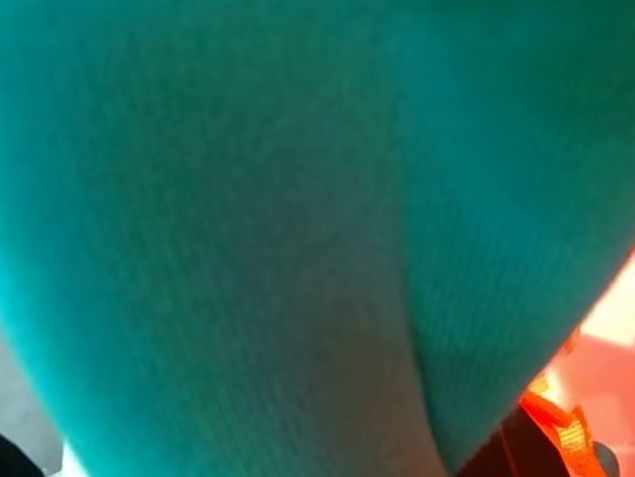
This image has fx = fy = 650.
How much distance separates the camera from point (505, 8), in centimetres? That's 4.8 cm.
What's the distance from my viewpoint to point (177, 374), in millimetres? Maybe 47 mm.
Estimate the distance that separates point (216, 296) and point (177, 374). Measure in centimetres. Somewhere around 0.7 cm.
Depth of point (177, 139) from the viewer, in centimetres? Point (177, 139) sits about 4.3 cm away.
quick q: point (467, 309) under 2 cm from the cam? No
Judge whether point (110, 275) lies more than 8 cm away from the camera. No
